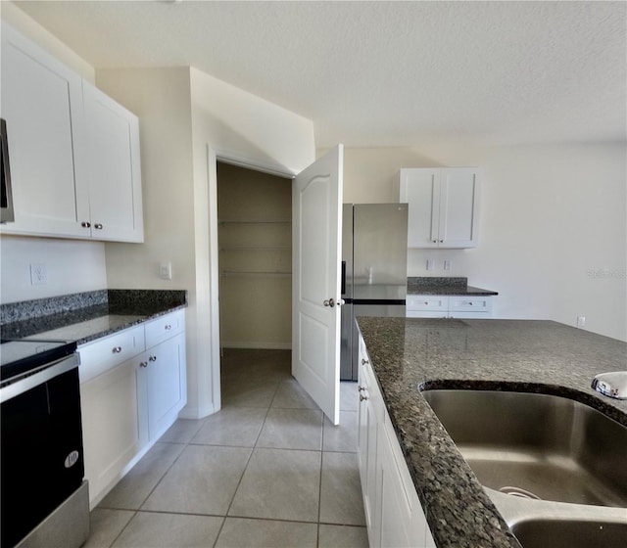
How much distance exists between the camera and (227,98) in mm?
2055

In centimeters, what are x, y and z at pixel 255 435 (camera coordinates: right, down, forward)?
(-39, 109, 182)

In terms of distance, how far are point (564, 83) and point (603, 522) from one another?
108 inches

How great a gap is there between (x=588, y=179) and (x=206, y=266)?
4216 millimetres

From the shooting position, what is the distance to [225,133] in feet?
6.76

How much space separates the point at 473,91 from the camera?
2.12 m

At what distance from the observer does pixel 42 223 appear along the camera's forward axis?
1.26 metres

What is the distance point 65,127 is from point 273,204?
219 cm

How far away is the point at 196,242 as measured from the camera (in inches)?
76.7

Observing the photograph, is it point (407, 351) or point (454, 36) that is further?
point (454, 36)

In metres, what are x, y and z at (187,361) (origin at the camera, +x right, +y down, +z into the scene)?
(-0.93, 0.65, 2.01)

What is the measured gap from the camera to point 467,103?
2291mm

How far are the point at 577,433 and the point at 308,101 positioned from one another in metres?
2.53

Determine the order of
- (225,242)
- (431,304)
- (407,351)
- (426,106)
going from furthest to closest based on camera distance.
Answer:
(225,242)
(431,304)
(426,106)
(407,351)

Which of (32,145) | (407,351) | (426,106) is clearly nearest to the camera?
(407,351)

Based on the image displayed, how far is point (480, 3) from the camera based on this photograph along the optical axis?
1.36m

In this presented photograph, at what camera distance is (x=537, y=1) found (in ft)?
4.43

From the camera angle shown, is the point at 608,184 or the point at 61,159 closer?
the point at 61,159

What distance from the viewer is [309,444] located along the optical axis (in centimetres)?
175

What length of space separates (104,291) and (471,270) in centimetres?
365

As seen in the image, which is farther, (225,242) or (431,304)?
(225,242)

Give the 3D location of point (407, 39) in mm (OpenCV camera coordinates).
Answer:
(548, -1375, 1594)

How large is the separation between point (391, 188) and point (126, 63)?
106 inches
